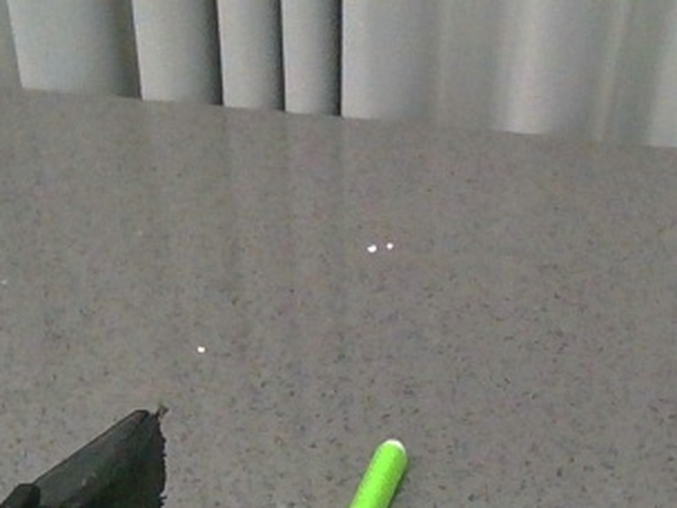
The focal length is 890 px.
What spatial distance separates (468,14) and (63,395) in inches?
16.26

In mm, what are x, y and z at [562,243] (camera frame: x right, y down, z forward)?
(146, -6, 568)

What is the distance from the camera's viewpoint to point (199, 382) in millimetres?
464

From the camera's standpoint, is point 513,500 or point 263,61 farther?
point 263,61

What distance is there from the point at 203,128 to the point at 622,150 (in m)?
0.333

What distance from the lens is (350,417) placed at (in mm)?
439

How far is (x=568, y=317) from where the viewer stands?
502 mm

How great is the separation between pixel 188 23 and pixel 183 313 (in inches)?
11.59

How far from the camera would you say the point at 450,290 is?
52.7 cm

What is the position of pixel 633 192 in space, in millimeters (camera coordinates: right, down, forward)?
(214, -45, 626)

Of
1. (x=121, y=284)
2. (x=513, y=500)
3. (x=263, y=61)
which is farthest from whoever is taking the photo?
(x=263, y=61)

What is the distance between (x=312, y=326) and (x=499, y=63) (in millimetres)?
302

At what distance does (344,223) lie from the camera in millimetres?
595

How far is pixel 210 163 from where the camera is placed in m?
0.671

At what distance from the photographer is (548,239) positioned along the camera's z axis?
1.882 ft

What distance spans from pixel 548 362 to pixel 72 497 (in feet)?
1.342

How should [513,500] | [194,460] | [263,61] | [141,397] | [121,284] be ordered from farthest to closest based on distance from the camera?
1. [263,61]
2. [121,284]
3. [141,397]
4. [194,460]
5. [513,500]

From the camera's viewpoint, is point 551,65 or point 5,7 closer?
point 551,65

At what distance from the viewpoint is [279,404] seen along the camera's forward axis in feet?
1.472

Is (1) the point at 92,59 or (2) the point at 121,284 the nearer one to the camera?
(2) the point at 121,284

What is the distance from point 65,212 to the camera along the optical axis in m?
0.613

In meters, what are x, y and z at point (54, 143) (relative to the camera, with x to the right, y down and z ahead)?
(-0.213, -0.083, 0.703)

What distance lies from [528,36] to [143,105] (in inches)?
12.74
